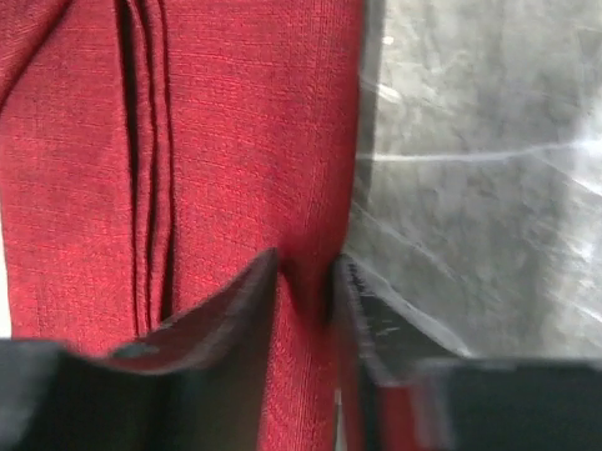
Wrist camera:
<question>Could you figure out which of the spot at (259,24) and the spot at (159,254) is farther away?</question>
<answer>The spot at (159,254) is deeper.</answer>
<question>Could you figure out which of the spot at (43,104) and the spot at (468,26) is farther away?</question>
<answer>The spot at (43,104) is deeper.</answer>
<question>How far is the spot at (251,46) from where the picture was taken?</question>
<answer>That's 14.9 cm.</answer>
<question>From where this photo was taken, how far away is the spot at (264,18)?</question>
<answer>The camera is 14.4 cm from the spot at (264,18).</answer>
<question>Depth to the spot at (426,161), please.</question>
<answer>13.3 cm.</answer>
